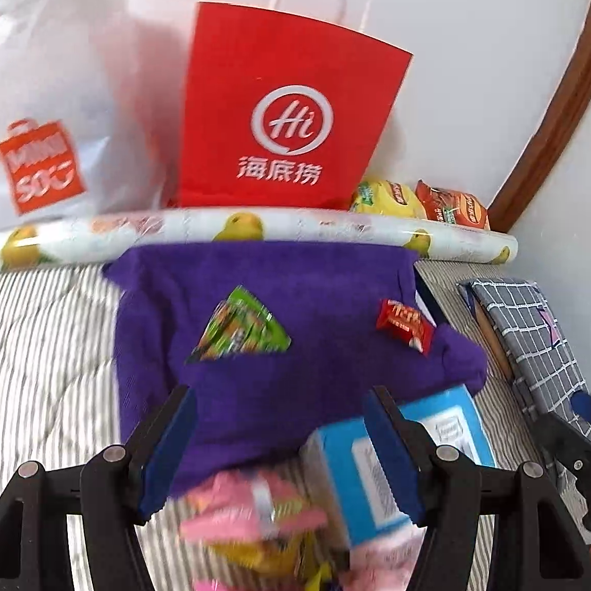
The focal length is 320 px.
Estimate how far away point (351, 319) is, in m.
0.338
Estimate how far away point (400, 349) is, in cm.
32.2
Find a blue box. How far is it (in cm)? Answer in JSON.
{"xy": [347, 480], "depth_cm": 18.0}
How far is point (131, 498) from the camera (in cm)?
6.1
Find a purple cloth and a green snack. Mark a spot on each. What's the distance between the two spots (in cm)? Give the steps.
Purple cloth: pixel (258, 403), depth ≈ 25.4 cm
Green snack: pixel (241, 325), depth ≈ 27.8 cm
Offset in the image plane ≈ 6.7 cm
Depth offset = 27.8 - 25.4 = 2.4 cm
Total distance = √(offset in the image plane² + depth offset²) = √(6.7² + 2.4²) = 7.1 cm
